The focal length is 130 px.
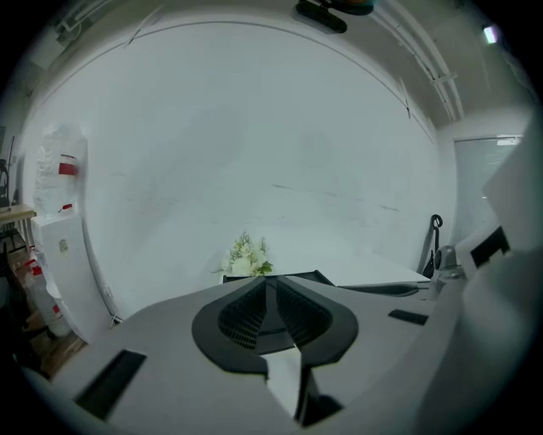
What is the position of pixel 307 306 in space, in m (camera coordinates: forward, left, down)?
(0.070, -0.023, 0.057)

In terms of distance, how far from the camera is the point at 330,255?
641 millimetres

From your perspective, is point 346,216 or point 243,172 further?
point 346,216

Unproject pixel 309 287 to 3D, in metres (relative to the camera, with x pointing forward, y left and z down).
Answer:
(0.085, -0.028, 0.052)

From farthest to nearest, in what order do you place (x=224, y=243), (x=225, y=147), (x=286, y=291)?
1. (x=224, y=243)
2. (x=225, y=147)
3. (x=286, y=291)

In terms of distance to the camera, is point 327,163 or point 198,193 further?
point 327,163

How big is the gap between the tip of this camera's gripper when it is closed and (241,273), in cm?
27.1

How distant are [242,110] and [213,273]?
70.9 cm

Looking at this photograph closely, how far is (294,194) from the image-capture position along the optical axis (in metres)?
0.544

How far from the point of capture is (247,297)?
0.262 ft

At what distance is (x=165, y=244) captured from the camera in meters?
0.452

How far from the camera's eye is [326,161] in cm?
55.0

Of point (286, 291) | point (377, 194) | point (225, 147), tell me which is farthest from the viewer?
point (377, 194)

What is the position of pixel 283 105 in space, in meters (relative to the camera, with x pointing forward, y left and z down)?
(0.466, -0.056, -0.491)

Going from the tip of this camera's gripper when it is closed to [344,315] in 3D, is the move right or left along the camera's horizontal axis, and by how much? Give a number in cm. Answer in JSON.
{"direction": "right", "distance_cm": 2.8}

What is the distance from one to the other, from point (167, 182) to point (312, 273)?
23.93 inches

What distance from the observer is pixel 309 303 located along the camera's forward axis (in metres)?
0.069

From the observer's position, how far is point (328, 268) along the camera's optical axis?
65.4 centimetres

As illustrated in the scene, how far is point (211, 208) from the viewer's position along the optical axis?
47.8cm

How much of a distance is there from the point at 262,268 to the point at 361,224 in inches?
24.75

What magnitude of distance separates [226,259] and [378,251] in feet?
3.241

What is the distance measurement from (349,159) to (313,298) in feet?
2.386

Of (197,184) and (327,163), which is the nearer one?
(197,184)

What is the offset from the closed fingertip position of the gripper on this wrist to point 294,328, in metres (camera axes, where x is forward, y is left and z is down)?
(-0.029, -0.011, 0.035)

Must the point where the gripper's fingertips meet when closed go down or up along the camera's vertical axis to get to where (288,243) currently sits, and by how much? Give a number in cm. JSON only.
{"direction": "down", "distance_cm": 7.2}

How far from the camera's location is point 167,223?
444mm

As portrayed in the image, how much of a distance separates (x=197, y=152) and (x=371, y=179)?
2.957ft
